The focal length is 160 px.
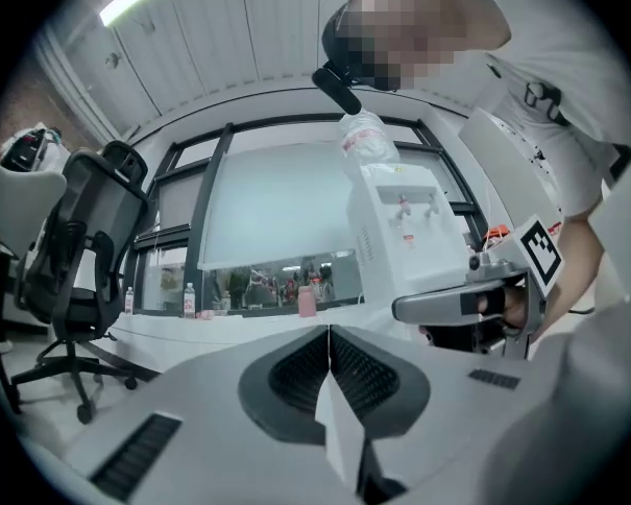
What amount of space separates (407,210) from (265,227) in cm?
101.2

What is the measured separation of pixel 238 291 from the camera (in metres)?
1.069

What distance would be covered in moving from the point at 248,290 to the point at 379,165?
1077mm

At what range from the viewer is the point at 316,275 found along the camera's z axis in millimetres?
1076

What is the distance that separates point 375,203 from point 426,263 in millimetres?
226

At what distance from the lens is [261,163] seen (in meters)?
1.391

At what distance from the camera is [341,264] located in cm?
109.1

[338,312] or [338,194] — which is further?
[338,194]

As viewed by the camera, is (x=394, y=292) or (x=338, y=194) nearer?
(x=394, y=292)

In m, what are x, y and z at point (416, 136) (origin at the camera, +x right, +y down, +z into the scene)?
(1.369, -1.601, 1.606)

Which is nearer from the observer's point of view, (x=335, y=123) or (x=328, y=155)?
(x=328, y=155)

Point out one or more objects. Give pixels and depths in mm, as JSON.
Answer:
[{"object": "pink cup", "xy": [308, 302], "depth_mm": 676}]

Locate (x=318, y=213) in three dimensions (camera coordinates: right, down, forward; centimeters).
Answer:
(2.3, -30.5, 120.2)

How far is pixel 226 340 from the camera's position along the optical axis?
0.620 metres

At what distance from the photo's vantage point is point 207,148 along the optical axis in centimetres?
161.5

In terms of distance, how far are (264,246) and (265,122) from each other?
169.2cm

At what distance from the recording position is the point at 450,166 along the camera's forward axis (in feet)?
4.208

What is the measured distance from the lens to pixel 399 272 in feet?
1.164
